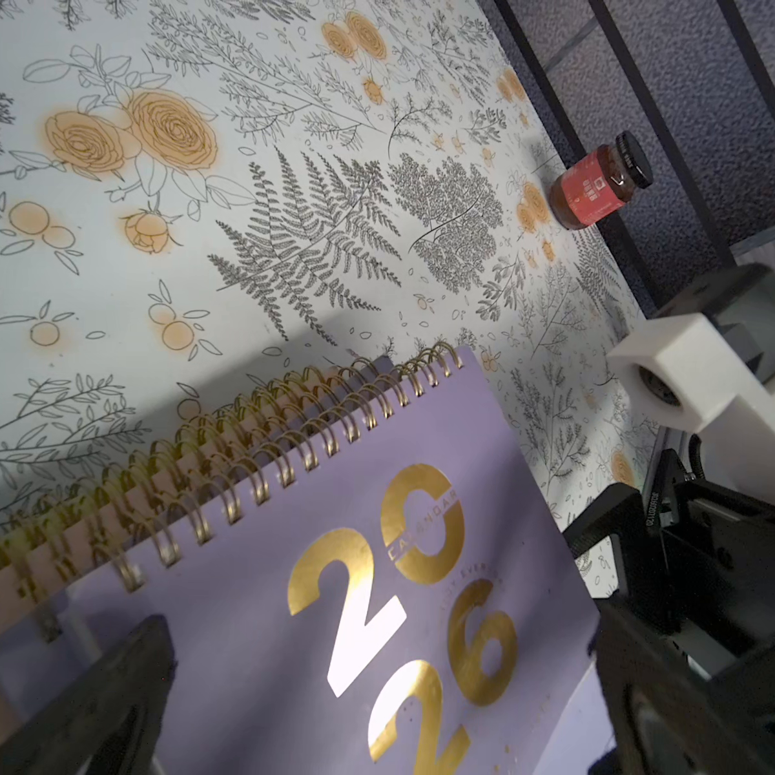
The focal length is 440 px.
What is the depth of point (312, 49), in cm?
29.4
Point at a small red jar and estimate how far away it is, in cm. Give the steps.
Pixel: (604, 179)
Edge pixels: (582, 159), (619, 208)
Size in pixels = √((619 − 582)² + (208 − 159)²) = 61 px
Actual size ≈ 6.0 cm
Depth = focal length × actual size / size in pixels = 440 × 6.0 / 61 = 43.3 cm
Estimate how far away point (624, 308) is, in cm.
53.3
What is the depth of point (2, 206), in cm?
15.4
